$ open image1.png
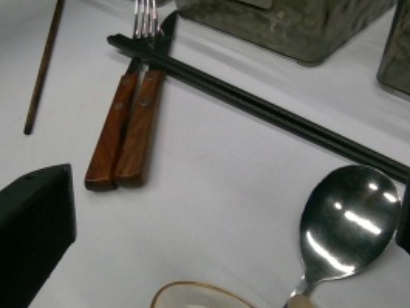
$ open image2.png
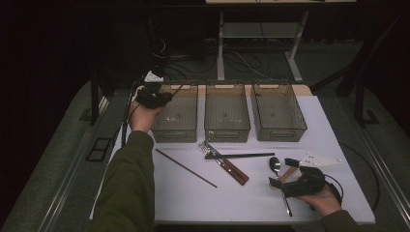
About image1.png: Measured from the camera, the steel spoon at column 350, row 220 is five inches away.
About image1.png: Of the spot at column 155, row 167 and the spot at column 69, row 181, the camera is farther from the spot at column 155, row 167.
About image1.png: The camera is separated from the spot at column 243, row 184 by seven inches.
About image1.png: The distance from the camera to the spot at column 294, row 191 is seven inches.
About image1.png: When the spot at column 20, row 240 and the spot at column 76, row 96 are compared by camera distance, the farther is the spot at column 76, row 96.
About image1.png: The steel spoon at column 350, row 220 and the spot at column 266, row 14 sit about six inches from each other.
